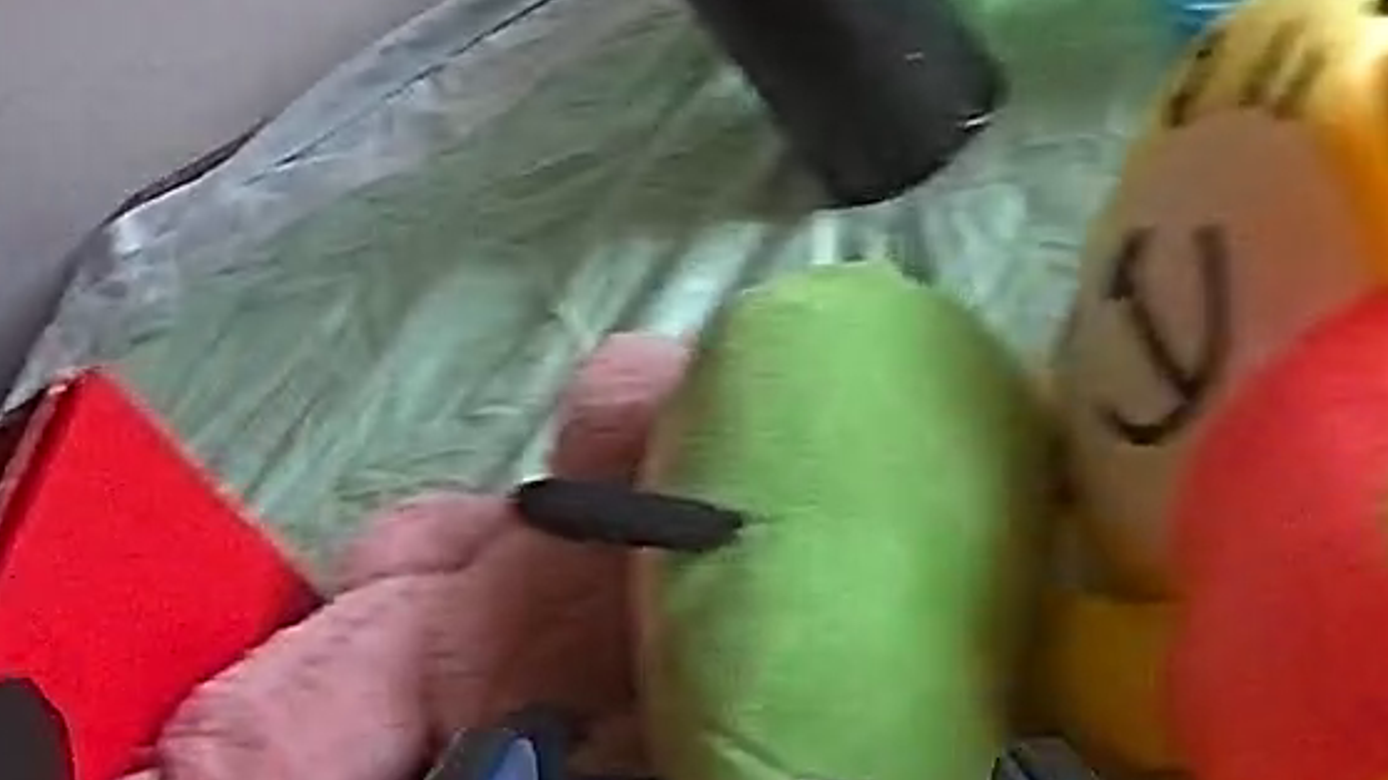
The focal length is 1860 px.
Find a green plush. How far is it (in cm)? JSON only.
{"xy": [865, 442], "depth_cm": 29.6}
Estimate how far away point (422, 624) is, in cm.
34.7
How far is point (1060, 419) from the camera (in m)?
0.32
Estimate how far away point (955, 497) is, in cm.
29.7
